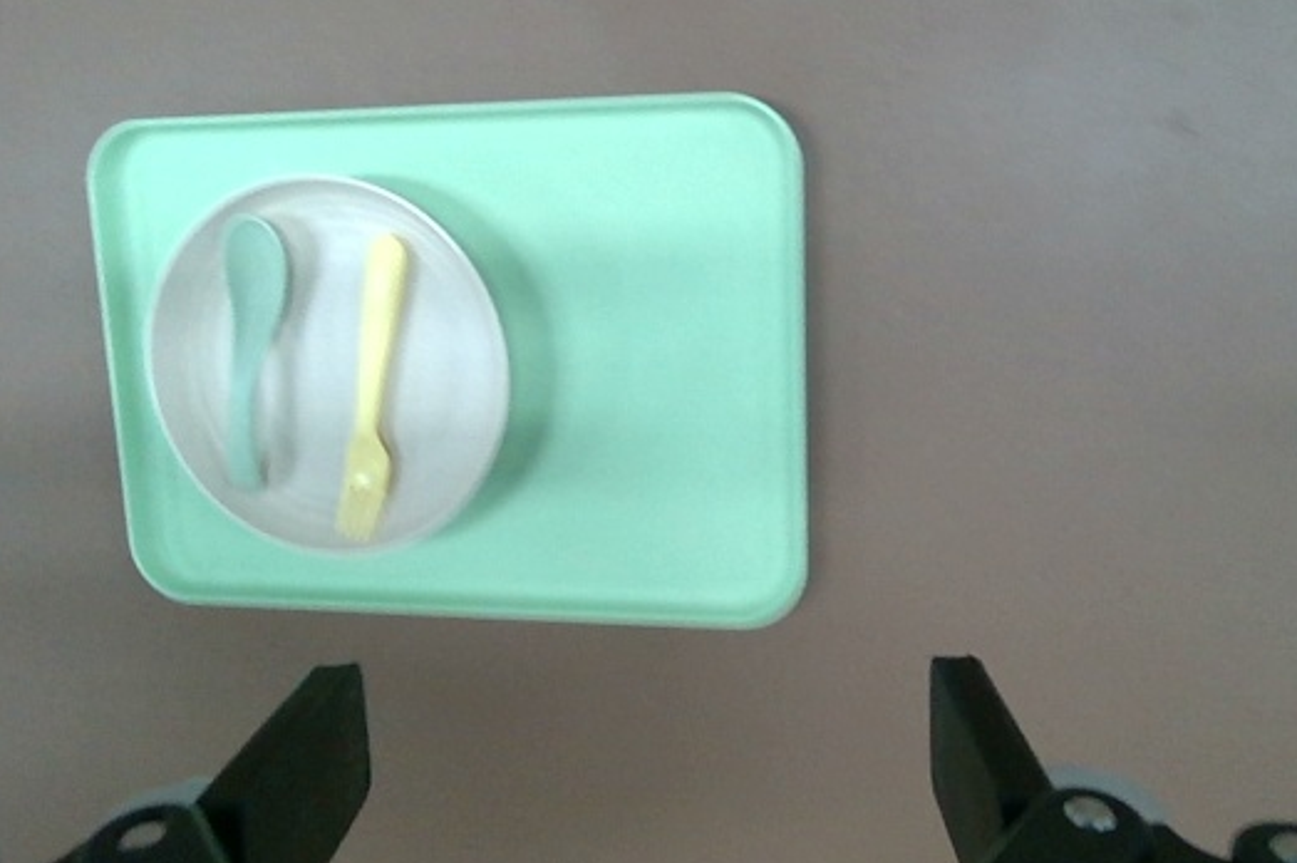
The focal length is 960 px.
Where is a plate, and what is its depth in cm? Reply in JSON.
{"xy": [445, 420], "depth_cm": 50.1}
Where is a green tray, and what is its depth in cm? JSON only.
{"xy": [633, 229], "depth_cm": 47.6}
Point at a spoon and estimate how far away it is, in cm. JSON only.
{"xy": [256, 259], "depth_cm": 49.6}
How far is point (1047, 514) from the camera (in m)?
0.467
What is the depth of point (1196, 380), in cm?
44.8
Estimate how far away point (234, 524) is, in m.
0.532
